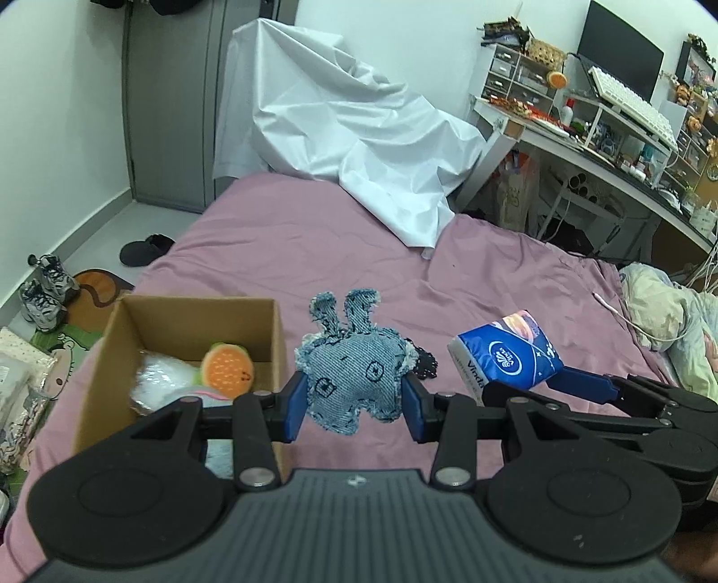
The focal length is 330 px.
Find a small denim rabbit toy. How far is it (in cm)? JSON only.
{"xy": [355, 367], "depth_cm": 14.9}
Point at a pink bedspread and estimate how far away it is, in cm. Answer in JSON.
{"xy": [285, 239], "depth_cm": 49.9}
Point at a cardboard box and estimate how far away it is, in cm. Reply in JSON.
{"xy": [173, 326], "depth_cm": 28.1}
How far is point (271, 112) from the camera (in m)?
0.603
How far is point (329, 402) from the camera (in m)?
0.147
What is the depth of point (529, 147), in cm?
84.2
